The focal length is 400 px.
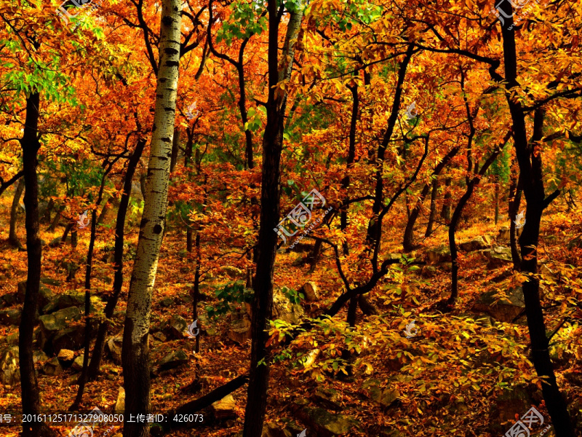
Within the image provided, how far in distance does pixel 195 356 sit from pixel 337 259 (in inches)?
244

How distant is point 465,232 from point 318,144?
1201 centimetres

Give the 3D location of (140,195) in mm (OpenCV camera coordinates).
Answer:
(-9457, -1445, 25771)

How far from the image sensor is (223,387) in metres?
6.85

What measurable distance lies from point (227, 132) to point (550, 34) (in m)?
12.5

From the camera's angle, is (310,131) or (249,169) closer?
(249,169)

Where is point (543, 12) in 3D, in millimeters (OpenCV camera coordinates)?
(2668, -2183, 4201)

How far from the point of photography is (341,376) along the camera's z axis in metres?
9.31

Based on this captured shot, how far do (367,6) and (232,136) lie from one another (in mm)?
9797

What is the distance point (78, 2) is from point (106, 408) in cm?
917

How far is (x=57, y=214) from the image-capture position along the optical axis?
22.7m

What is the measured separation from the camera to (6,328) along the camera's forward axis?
589 inches

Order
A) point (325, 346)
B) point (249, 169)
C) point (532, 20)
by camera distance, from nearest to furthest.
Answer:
point (532, 20)
point (325, 346)
point (249, 169)

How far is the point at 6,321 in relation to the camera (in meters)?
15.4

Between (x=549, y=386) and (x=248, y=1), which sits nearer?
(x=549, y=386)

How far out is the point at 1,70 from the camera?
6.71 m

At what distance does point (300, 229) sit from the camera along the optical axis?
20.8 ft

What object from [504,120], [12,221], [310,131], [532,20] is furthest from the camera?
[12,221]

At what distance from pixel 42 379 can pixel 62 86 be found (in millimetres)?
8954

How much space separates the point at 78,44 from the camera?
630 cm

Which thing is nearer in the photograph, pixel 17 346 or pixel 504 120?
pixel 504 120

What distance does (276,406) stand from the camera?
8.76 meters

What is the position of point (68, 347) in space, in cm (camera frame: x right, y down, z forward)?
(-748, 435, 1384)
